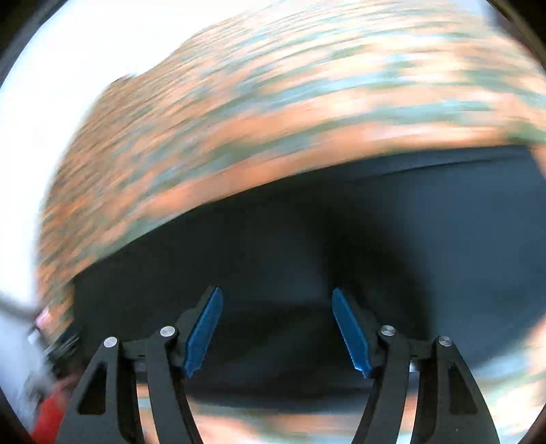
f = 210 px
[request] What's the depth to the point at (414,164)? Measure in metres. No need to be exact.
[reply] 0.11 metres
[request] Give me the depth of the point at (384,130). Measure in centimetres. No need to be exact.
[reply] 12 centimetres
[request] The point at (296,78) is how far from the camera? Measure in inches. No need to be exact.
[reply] 7 inches
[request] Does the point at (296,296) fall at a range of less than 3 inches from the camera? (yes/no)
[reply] no
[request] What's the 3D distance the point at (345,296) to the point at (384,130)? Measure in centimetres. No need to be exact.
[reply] 12 centimetres
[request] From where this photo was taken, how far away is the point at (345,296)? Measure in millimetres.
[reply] 104 millimetres
